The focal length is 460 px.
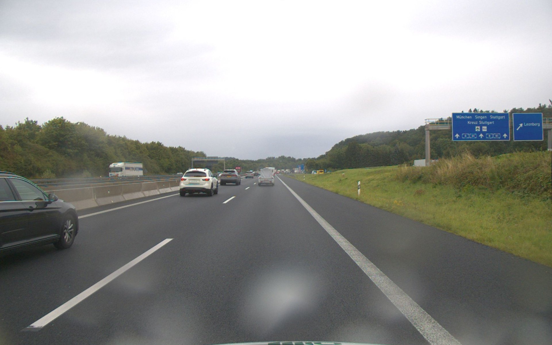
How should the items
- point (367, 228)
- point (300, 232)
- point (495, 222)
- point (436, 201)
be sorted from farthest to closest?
point (436, 201) → point (495, 222) → point (367, 228) → point (300, 232)

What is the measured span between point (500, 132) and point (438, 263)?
6910cm

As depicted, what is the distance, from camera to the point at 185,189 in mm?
26906

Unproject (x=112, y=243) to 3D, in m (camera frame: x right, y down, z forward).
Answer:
(-3.58, 1.49, 9.89)

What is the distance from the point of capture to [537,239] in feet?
34.2

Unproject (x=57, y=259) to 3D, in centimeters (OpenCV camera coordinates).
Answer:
(-392, 150, 818)

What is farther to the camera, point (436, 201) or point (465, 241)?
point (436, 201)

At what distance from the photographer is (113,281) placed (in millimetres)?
6370

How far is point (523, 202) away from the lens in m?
16.1

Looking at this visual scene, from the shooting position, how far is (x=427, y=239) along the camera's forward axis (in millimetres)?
10834

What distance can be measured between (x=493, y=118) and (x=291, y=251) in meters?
69.1

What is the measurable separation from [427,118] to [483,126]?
8476 mm

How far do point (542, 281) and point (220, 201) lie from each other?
18.4m

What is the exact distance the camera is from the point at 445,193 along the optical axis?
2354cm

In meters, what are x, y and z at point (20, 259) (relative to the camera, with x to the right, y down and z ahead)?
(-4.25, 1.40, 7.58)

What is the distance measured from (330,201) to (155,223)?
12697mm

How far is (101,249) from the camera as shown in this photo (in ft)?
29.9

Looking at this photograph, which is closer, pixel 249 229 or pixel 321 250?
pixel 321 250

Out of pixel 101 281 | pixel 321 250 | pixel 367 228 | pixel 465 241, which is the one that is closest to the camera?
pixel 101 281

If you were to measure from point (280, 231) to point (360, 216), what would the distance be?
492cm

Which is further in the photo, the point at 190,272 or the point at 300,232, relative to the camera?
the point at 300,232

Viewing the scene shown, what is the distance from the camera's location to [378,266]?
7571 millimetres

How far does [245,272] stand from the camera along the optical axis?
7.12 m
